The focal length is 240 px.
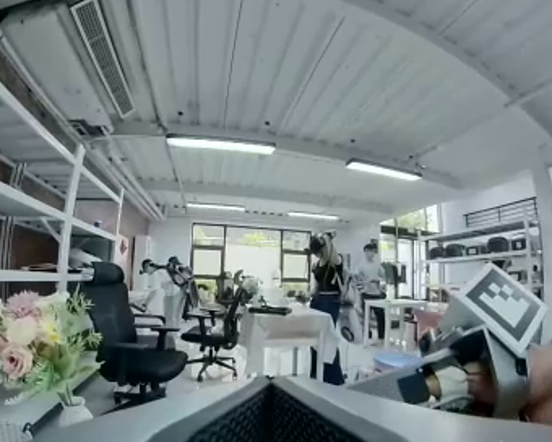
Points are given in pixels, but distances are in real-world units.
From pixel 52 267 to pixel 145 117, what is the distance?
85.03 inches

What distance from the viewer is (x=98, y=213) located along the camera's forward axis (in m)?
2.835

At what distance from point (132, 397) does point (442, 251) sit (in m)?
5.159

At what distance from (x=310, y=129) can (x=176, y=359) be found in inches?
121.13

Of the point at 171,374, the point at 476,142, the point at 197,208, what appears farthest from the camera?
the point at 197,208

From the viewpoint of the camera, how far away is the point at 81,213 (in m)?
2.637

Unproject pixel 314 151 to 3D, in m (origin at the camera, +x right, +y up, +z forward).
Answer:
(0.539, 0.988, 3.496)

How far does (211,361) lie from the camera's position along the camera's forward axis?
2.423m

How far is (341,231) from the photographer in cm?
576.4

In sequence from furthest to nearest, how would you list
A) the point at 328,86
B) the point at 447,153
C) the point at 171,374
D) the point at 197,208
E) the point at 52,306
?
the point at 197,208 > the point at 447,153 > the point at 328,86 > the point at 171,374 > the point at 52,306

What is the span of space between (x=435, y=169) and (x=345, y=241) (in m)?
2.521

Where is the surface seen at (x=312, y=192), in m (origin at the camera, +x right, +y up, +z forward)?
(0.817, 0.646, 5.547)

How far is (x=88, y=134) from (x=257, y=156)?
8.062 ft

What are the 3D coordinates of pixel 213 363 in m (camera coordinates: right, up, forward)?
(-0.714, -1.604, 2.441)

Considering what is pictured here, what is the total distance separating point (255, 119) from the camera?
3064 mm

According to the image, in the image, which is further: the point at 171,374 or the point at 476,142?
the point at 476,142

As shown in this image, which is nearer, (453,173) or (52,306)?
(52,306)

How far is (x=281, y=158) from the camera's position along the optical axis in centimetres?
405.6

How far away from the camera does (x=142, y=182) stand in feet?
15.521

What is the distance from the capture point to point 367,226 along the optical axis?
581.9 cm

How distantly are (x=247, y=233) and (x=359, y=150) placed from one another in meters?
2.910

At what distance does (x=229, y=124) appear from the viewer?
3160 millimetres
